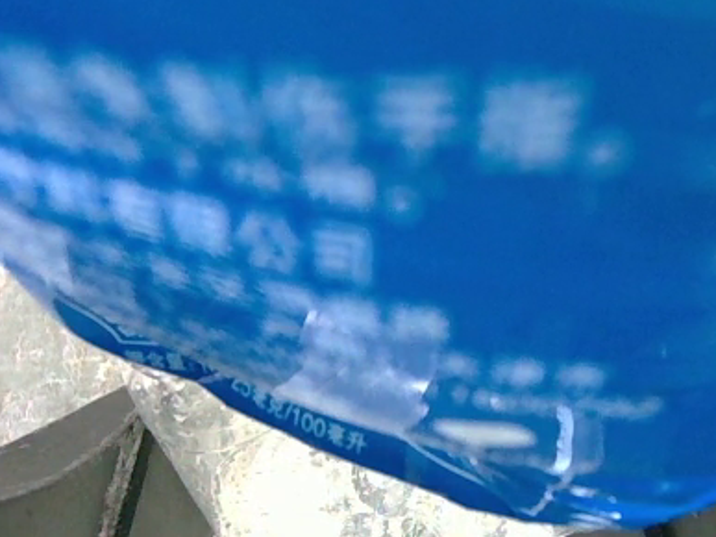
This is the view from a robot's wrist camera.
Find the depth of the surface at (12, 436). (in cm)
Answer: 46.1 cm
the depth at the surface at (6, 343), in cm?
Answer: 48.9 cm
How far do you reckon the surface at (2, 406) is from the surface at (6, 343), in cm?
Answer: 4.3 cm
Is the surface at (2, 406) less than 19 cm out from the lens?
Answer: no
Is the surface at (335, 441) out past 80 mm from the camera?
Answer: no
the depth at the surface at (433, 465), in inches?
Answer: 2.3 in
